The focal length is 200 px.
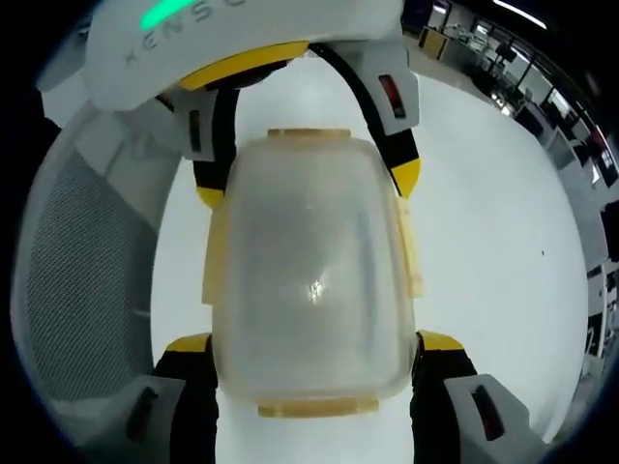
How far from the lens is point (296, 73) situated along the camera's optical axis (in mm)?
304

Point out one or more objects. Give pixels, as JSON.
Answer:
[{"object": "mesh chair", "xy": [77, 271]}]

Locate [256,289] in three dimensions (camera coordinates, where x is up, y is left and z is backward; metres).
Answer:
(-0.028, 0.031, -0.107)

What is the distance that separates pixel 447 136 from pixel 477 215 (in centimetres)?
15.0

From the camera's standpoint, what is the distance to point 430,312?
0.17 meters

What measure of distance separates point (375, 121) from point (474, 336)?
0.23 m

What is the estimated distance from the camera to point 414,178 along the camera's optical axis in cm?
10.8

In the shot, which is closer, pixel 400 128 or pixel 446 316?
pixel 400 128

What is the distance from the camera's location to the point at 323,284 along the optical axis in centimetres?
11.1

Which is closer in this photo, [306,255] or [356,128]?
[306,255]

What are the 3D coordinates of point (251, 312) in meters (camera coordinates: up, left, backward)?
(-0.040, 0.033, -0.102)

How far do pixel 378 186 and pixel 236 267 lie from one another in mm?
101

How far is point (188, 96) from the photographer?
6.4 cm

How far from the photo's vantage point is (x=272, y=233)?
0.12m

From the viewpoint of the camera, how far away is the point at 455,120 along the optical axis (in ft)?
0.94

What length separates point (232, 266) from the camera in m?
0.11

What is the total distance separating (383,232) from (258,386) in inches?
4.50
